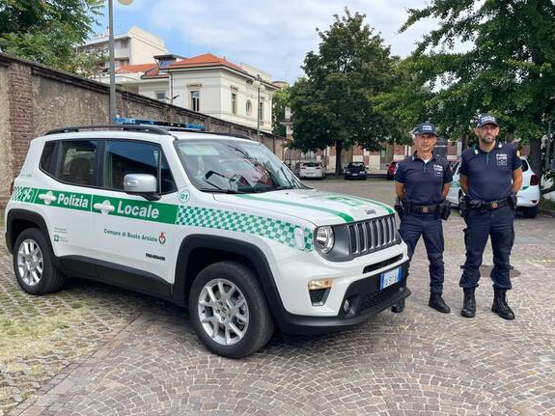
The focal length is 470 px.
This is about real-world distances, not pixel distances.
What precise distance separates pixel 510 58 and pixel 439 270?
438 inches

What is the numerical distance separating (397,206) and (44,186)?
12.5ft

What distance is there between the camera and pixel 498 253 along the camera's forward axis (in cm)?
481

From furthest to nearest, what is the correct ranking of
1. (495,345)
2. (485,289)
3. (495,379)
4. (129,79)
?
1. (129,79)
2. (485,289)
3. (495,345)
4. (495,379)

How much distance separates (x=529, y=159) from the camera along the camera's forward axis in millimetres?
15276

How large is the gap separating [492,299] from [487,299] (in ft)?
0.18

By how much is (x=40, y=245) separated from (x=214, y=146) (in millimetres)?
2330

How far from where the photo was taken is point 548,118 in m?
13.5

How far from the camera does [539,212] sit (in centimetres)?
1368

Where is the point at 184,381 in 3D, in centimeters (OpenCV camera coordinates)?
(-68, 127, 348)

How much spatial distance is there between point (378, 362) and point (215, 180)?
2.02m

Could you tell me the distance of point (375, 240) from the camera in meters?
3.94

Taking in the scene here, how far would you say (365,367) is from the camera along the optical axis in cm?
369

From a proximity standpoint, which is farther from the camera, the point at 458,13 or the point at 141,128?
the point at 458,13

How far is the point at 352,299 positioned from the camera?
11.9 feet

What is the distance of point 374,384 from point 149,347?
192 cm

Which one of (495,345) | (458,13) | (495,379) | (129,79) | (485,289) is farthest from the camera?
(129,79)

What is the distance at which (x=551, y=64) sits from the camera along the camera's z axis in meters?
13.1

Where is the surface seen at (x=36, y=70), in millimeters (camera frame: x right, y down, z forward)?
(-5926, -3367, 11732)

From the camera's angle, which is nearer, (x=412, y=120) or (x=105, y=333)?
(x=105, y=333)

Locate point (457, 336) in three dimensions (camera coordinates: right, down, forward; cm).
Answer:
(165, 118, 434)

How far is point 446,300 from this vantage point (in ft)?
17.9

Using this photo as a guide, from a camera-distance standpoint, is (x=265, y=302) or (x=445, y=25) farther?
(x=445, y=25)
